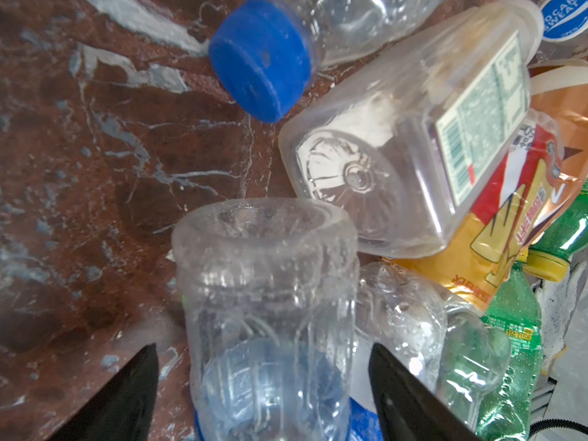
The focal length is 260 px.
<question>With pixel rows counted downward from the top edge, which has the smaller row number, the green-printed label at column 525, row 337 or the blue-labelled bottle at column 299, row 27?</question>
<answer>the blue-labelled bottle</answer>
<question>After mirroring the image left-to-right, which would appear higher, the green-printed label at column 525, row 337 or the blue-labelled bottle at column 299, row 27?</question>
<answer>the blue-labelled bottle</answer>
<question>Would pushing the green-printed label at column 525, row 337 to the left, as seen from the camera, move it toward the blue-labelled bottle at column 299, row 27?</question>
<answer>yes</answer>
<question>Which of the blue-labelled bottle at column 299, row 27 or the green-printed label at column 525, row 337 would a ball rolled straight from the camera at constant speed take longer to hit, if aimed at each in turn?</question>
<answer>the green-printed label</answer>
<question>Imagine a barrier running down the right edge of the frame. Which would be nearer to it sideways, the green-printed label at column 525, row 337 or the blue-labelled bottle at column 299, row 27?</question>
<answer>the green-printed label</answer>
